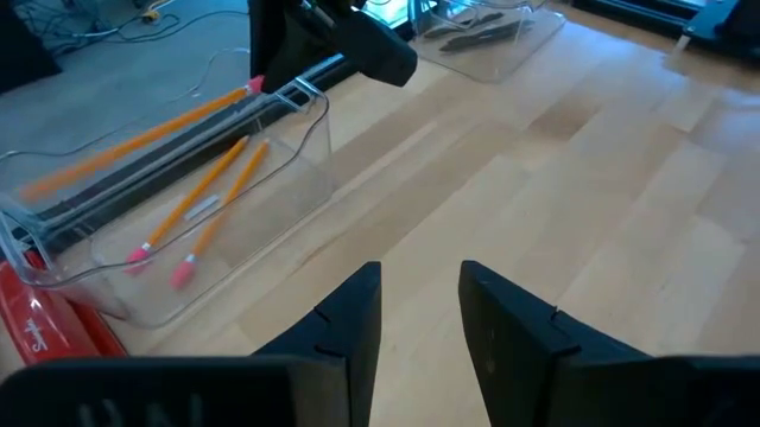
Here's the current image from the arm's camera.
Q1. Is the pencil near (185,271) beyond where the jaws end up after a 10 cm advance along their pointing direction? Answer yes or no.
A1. Yes.

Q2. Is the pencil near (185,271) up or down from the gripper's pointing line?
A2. Down.

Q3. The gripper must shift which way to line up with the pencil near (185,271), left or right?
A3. left

